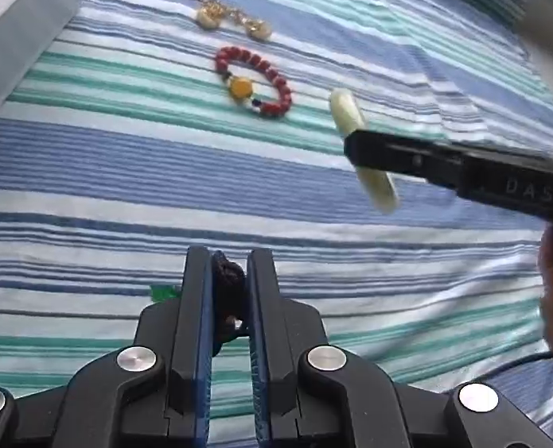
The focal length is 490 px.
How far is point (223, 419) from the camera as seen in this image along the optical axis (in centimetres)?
27.5

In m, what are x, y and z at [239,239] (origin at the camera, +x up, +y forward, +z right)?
(-0.011, 0.335, -0.025)

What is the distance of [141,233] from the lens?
29.8 centimetres

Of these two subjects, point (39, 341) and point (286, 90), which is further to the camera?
point (286, 90)

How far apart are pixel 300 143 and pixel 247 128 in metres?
0.05

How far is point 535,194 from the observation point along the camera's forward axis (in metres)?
0.17

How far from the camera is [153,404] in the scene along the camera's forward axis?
75 mm

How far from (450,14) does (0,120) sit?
71.4 cm

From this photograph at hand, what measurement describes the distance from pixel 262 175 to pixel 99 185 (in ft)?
0.41

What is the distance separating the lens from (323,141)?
423 millimetres

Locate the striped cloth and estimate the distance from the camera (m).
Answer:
[230, 152], 0.364 m

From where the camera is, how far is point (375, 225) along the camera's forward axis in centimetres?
41.0

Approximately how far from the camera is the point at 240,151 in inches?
14.53

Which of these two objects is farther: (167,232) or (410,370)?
(410,370)

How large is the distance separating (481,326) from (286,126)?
10.27 inches

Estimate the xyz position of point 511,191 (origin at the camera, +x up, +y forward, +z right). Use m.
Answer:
(0.009, 0.180, 0.093)

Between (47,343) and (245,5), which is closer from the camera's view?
(47,343)

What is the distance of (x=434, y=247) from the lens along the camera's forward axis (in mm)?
439
